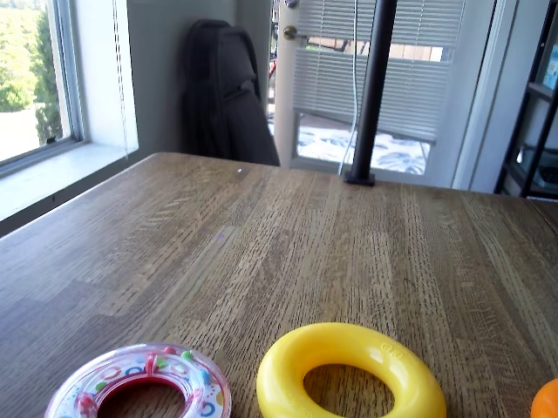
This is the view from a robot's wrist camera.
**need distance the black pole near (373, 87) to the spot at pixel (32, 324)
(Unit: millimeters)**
465 millimeters

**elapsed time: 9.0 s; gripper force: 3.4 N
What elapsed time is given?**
The elapsed time is 9.0 s.

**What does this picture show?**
A wooden tabletop with colorful toy rings at its near edge, in a room with a window, a dark bag and a white door with blinds.

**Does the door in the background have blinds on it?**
Yes, it does.

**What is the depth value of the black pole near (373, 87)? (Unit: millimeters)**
593 millimeters

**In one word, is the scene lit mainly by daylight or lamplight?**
Daylight

